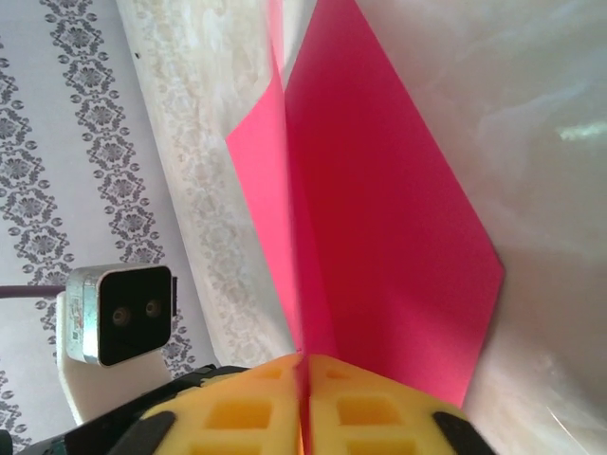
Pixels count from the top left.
how much further forward from fingertips to the paper at (379,209)
Use centimetres.
Answer:
3.7
What two moves in the plane at right angles to the fingers would put the TCP in line with the paper at (379,209) in centimetres?
Answer:
right 2.3; up 2.9
